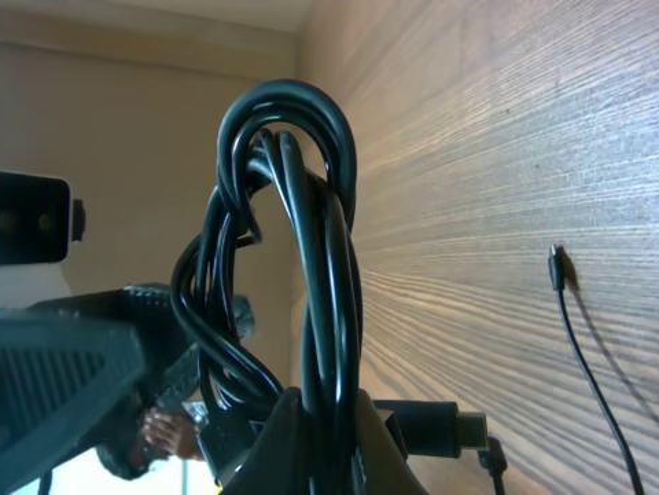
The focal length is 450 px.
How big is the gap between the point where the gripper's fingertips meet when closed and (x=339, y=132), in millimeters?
62

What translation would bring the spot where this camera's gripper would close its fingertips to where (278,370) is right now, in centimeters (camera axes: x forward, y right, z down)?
(85.7, -10.9, 22.8)

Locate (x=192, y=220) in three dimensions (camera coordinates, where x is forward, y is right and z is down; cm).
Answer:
(90.9, -27.9, -5.5)

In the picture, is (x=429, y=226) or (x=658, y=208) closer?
(x=658, y=208)

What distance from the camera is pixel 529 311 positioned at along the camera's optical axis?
11.59 inches

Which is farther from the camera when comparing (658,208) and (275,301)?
(275,301)

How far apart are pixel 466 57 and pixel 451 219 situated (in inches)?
5.31

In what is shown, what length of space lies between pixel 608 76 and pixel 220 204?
0.231 metres

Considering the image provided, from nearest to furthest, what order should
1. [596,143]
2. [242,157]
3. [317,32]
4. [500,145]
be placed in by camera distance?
[242,157], [596,143], [500,145], [317,32]

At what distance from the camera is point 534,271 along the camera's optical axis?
291 mm

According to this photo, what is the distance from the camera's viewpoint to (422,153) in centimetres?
43.5

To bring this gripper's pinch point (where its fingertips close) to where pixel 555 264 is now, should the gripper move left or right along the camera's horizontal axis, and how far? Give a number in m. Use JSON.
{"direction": "right", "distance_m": 0.138}

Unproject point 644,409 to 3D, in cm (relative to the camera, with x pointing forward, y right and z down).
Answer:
(21.8, 15.6, 8.0)

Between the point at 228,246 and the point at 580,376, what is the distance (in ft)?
0.750

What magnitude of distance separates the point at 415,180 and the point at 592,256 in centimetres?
21.9

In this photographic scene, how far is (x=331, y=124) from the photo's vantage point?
0.103 metres

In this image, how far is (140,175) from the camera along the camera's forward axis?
0.887 m

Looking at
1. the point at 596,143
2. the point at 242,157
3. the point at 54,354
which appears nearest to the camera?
the point at 242,157

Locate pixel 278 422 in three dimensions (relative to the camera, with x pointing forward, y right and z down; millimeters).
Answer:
(75, -9, 30)

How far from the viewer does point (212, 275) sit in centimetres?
13.1

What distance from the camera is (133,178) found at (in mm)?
884

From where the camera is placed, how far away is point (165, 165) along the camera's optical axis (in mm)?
897

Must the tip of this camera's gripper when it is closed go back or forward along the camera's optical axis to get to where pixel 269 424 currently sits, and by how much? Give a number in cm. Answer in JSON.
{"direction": "back", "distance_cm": 2.0}

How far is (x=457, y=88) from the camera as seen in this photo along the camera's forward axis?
0.377m

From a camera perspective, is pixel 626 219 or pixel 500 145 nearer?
pixel 626 219

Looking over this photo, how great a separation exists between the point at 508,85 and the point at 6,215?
12.35 inches

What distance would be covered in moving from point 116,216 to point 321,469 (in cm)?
90.7
